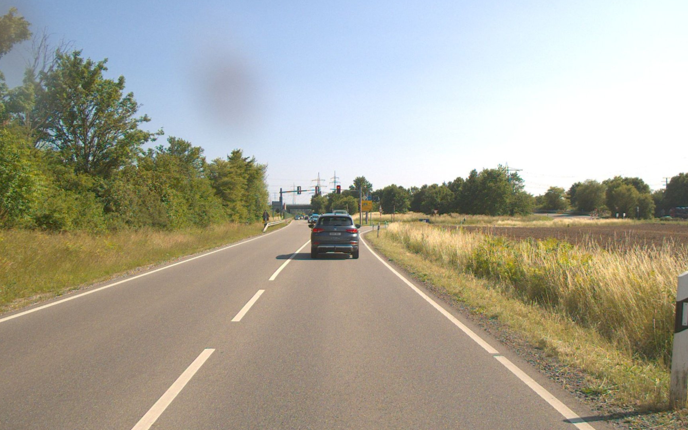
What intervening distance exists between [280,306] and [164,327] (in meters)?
2.48

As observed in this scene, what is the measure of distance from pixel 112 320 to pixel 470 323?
5.18 meters

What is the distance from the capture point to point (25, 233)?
17.3 metres

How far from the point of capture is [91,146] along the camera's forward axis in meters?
27.1

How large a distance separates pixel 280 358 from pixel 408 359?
4.56 feet

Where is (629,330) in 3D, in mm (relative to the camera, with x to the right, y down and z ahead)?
(3977, 1536, 8938)

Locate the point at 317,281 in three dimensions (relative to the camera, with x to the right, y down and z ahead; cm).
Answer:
(-60, 149, 1494)

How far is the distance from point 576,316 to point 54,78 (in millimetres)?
23530

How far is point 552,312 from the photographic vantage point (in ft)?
35.5

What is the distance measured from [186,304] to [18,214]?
426 inches

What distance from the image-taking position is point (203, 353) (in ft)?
23.1

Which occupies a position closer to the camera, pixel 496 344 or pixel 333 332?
pixel 496 344

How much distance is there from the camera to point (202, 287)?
1361cm

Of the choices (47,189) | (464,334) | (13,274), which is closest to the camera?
(464,334)

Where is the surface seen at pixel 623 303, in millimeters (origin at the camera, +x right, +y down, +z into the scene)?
(4196, 1260, 9615)

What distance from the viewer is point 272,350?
287 inches

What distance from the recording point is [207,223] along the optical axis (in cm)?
4315

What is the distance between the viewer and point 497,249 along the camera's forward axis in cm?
1775

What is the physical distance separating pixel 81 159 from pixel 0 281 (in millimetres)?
15027

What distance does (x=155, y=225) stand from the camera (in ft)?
105

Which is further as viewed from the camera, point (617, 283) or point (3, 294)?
point (3, 294)

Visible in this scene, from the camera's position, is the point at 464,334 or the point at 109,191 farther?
the point at 109,191

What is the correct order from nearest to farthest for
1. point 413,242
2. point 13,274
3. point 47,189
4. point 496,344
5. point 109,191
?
point 496,344 < point 13,274 < point 47,189 < point 109,191 < point 413,242
